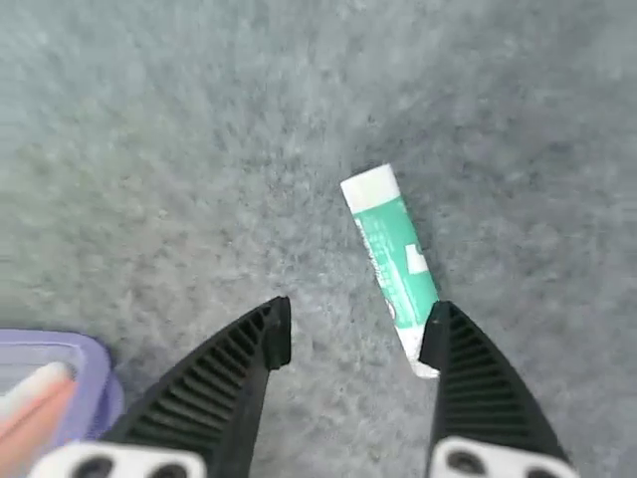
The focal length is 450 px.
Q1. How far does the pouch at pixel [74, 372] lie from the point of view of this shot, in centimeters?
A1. That's 18.1 centimeters.

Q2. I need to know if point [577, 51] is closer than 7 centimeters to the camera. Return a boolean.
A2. false

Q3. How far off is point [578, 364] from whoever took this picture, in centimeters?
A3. Roughly 18.8 centimeters.

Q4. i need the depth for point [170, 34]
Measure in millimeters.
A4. Looks like 179 millimeters.

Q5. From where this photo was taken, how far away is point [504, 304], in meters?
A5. About 0.186 meters.

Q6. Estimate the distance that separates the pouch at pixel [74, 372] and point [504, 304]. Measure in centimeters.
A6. Approximately 17.7 centimeters.

